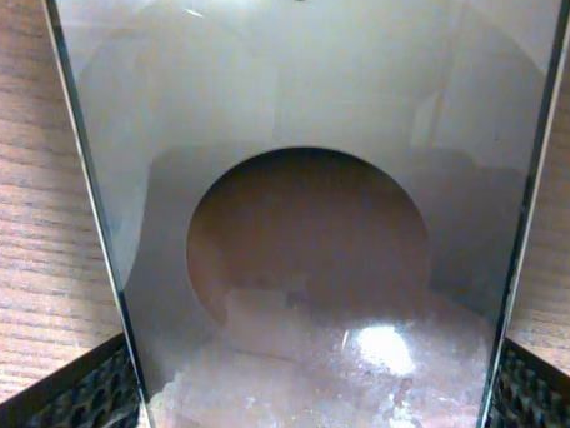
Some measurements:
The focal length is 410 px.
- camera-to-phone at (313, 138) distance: 69 mm
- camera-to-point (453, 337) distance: 83 mm
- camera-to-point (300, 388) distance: 91 mm
